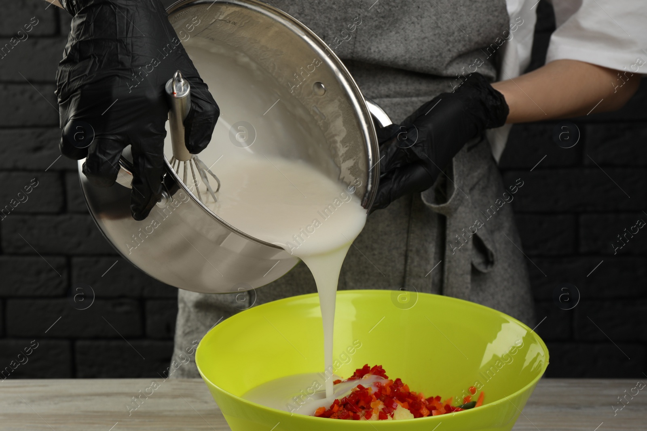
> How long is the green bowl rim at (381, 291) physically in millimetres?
289
